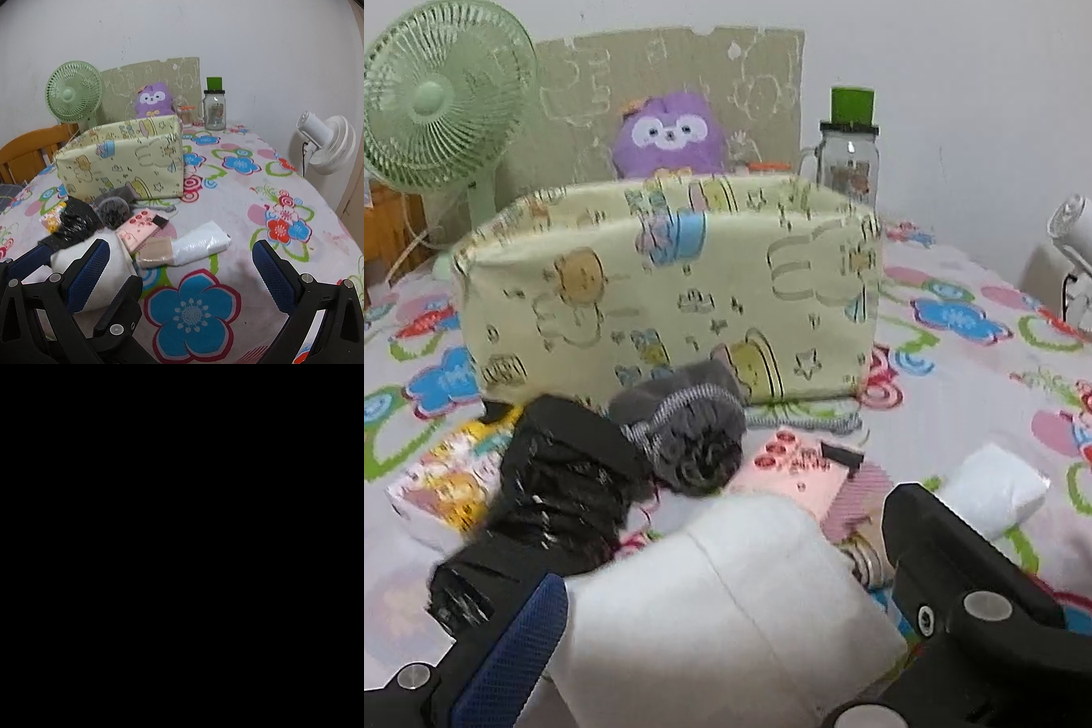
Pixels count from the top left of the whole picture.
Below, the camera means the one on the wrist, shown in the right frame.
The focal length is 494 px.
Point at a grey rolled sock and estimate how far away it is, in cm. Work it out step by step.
Position in the image: (692, 423)
Edges: (645, 453), (743, 405)
Size in pixels = sqrt((743 - 645)^2 + (453 - 405)^2) = 109 px
Actual size ≈ 4.3 cm
Depth = focal length * actual size / size in pixels = 494 * 4.3 / 109 = 19.5 cm
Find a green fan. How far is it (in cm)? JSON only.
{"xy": [439, 107], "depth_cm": 31.0}
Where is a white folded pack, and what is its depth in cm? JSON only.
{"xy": [727, 636], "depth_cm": 11.5}
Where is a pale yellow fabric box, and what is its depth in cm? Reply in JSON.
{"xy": [671, 292], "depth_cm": 20.0}
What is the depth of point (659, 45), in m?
0.492
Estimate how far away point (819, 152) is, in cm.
52.2
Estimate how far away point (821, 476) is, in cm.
19.4
